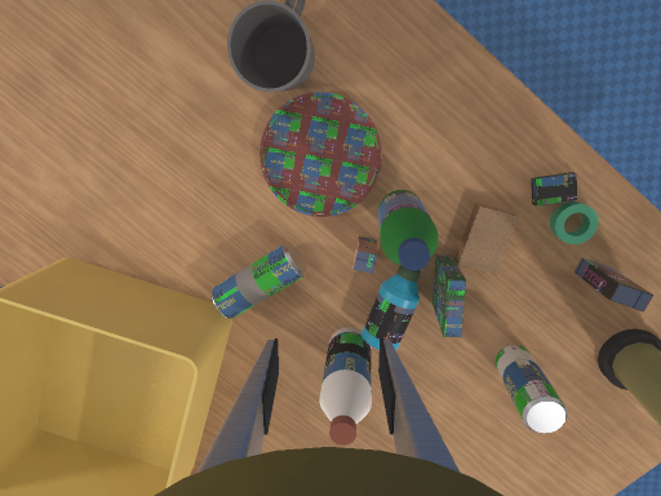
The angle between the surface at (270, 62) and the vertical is 90°.
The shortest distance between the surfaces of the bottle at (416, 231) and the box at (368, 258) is 0.8 inches.
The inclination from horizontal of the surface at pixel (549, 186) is 0°.
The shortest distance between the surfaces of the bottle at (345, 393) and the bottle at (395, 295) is 0.3 inches.
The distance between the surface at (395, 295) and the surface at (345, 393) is 5.7 inches.
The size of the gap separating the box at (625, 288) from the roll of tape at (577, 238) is 1.1 inches.
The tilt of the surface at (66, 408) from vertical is 90°.
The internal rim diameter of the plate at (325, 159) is 6.1 inches.
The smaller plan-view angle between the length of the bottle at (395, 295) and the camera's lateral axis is 71°.
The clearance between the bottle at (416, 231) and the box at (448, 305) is 1.9 inches.
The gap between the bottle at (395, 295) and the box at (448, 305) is 0.9 inches.
